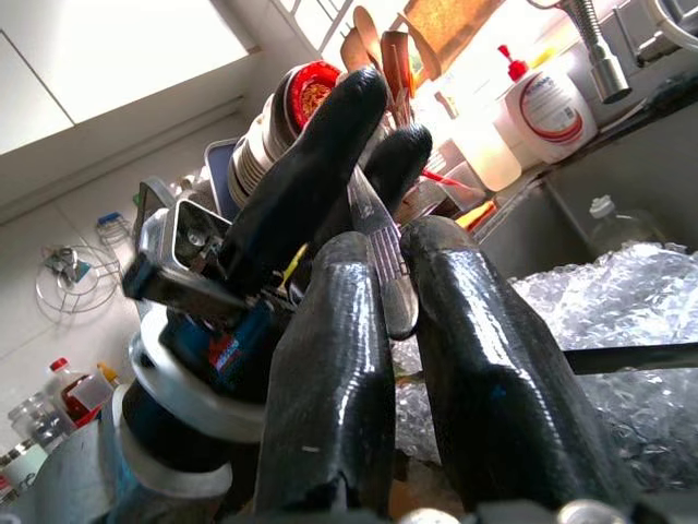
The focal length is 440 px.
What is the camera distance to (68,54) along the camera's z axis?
0.913 m

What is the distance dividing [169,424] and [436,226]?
0.384 ft

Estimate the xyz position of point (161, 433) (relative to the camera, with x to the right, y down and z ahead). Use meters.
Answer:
(-0.064, 0.063, 0.148)

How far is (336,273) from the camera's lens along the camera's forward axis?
0.233 ft

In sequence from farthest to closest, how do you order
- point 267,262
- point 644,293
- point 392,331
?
point 644,293 → point 267,262 → point 392,331

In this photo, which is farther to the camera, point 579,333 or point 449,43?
point 449,43

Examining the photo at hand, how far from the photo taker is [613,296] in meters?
0.196

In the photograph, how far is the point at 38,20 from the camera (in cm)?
90.9

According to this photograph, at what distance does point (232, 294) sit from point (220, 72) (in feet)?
3.458

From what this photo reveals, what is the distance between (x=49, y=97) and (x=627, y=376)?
1079 millimetres

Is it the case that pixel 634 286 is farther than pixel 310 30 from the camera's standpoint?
No

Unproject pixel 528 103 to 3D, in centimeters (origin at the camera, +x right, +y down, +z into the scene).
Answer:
(26.7, -21.8, 64.1)

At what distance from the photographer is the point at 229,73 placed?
108.5cm

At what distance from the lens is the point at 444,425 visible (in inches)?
2.55

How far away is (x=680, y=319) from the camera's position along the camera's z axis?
0.162 meters

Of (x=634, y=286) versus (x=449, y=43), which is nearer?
(x=634, y=286)

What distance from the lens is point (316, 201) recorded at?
0.140 m

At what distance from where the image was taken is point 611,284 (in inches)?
7.89

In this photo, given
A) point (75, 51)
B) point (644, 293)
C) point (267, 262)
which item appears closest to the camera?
point (267, 262)

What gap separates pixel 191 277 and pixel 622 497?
0.386 ft

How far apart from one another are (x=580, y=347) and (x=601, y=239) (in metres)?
0.526

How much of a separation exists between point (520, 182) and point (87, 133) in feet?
2.945

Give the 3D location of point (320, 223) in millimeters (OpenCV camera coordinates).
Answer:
(-10, -9, 146)
